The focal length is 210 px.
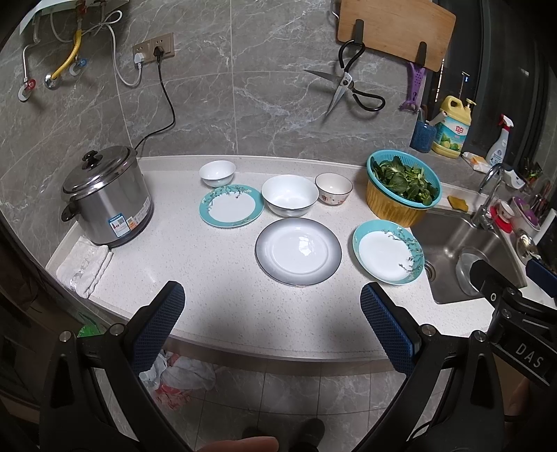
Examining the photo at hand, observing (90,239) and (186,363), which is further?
(186,363)

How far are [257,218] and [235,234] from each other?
0.08 m

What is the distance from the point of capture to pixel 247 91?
56.2 centimetres

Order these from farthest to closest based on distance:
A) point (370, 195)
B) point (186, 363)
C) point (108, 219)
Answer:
point (186, 363) → point (370, 195) → point (108, 219)

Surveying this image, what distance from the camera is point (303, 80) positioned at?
0.52 metres

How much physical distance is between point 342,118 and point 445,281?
79.6 cm

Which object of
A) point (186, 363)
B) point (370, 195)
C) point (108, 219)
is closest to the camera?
point (108, 219)

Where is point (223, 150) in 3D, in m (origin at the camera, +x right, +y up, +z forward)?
(-0.171, 0.269, 0.718)

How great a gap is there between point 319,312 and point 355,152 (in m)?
0.54

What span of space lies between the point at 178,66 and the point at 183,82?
65 mm

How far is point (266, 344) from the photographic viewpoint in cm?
36.0

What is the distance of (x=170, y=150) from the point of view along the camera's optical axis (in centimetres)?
73.1

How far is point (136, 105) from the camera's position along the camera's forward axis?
1.938ft

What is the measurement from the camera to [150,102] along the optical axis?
58.6 cm

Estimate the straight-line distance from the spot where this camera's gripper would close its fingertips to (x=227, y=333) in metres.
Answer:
0.31

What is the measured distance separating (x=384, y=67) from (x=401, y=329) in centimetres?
69.1

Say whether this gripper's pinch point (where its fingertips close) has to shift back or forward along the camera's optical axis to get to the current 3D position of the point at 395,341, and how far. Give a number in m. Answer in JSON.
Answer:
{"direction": "back", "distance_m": 0.060}

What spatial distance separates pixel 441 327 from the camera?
34.4cm

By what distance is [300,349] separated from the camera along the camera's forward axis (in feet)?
1.16

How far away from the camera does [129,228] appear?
1.604 feet

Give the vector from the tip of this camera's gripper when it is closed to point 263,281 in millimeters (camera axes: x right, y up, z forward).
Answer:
(-19, -86, 327)

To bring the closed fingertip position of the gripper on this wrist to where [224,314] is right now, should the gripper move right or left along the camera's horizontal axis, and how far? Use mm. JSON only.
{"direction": "left", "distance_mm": 96}

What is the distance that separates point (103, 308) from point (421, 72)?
42.86 inches

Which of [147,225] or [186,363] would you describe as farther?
[186,363]

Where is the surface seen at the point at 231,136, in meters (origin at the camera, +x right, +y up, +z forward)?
(-0.138, 0.304, 0.679)

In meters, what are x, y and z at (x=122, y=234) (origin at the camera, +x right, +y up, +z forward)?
(-0.404, -0.024, 0.478)

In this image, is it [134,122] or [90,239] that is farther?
[134,122]
